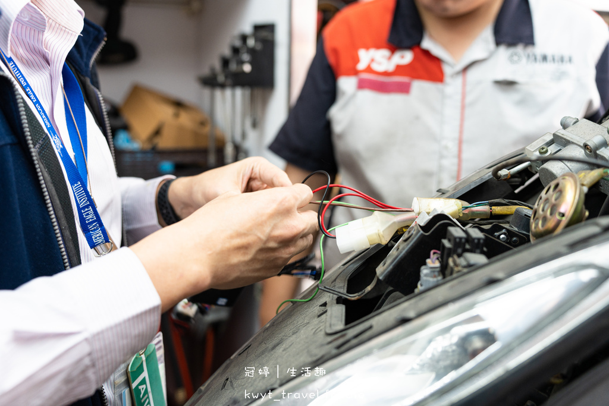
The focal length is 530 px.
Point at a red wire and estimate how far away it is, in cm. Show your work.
Pixel: (348, 194)
Endpoints: (322, 203), (407, 208)
Size in the image = sqrt((407 - 322)^2 + (208 - 203)^2) = 85 px
Real size: about 6.5 cm
Distance = focal length * real size / size in the image = 530 * 6.5 / 85 = 40.5 cm
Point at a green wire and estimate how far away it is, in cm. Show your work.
Pixel: (320, 277)
Endpoints: (277, 312), (345, 223)
Size in the image = sqrt((345 - 277)^2 + (312 - 223)^2) = 112 px
Real size: about 8.1 cm
Distance = focal length * real size / size in the image = 530 * 8.1 / 112 = 38.3 cm
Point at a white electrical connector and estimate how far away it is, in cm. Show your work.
Pixel: (391, 223)
Endpoints: (336, 242), (466, 202)
Size in the image = sqrt((466 - 336)^2 + (242 - 202)^2) = 136 px
Real size: about 9.5 cm
Distance = focal length * real size / size in the image = 530 * 9.5 / 136 = 37.0 cm
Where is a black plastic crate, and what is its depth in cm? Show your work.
Pixel: (163, 162)
Endpoints: (116, 165), (223, 160)
Size in the image = sqrt((223 - 116)^2 + (165 - 160)^2) = 107 px
Real size: about 25.4 cm
Distance = focal length * real size / size in the image = 530 * 25.4 / 107 = 125.8 cm
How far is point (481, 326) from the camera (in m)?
0.272
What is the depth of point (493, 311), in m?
0.273
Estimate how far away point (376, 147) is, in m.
0.672
